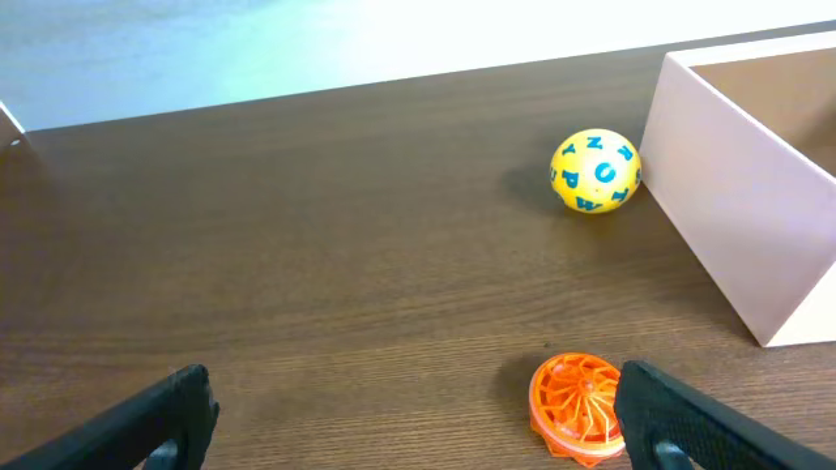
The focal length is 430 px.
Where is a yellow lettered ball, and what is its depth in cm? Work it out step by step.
Pixel: (596, 165)
Edges: (551, 171), (640, 171)
Span in the image = 640 − 551 = 89 px
Actual span ≈ 6.2 cm
Depth = focal length × actual span ÷ span in the image = 430 × 6.2 ÷ 89 = 30.0 cm
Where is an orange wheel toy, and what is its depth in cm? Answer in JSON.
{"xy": [576, 379], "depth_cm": 22.0}
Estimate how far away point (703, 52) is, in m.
0.308
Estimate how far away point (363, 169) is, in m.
0.438
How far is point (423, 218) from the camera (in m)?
0.369
